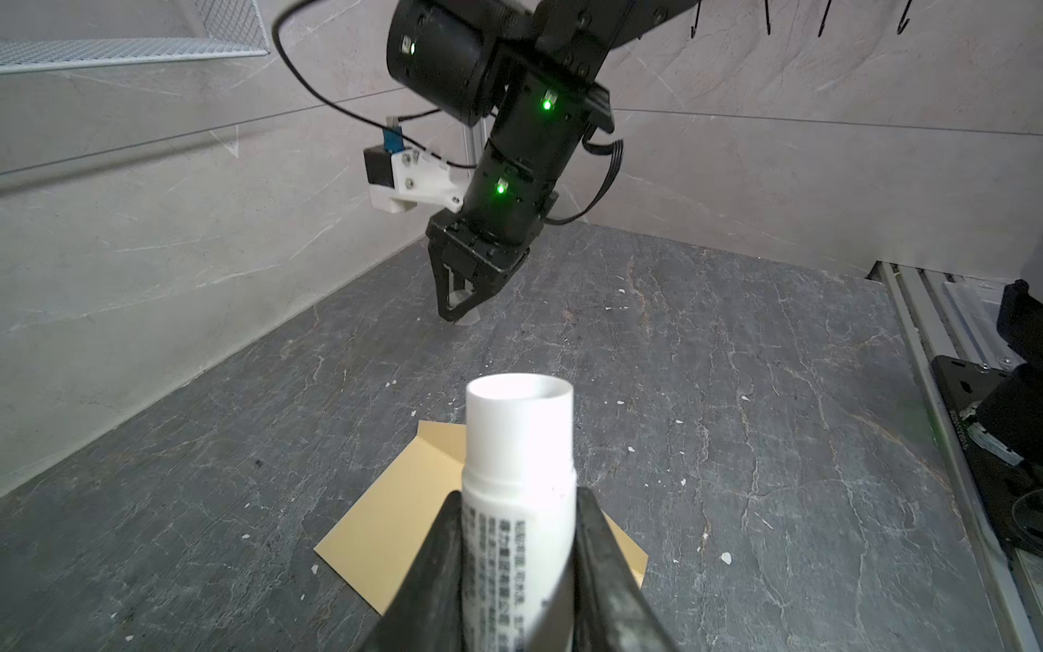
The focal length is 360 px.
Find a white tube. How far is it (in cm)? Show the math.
Location: (519, 471)
Endpoints: (463, 512), (575, 512)
Size in pixels = 575 − 463 = 112 px
Physical size ≈ 2.2 cm
Distance from the camera = focal length × physical size ÷ size in pixels = 360 × 2.2 ÷ 112 = 7.1 cm
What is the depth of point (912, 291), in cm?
49.1
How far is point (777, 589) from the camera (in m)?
0.25
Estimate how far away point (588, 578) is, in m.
0.07
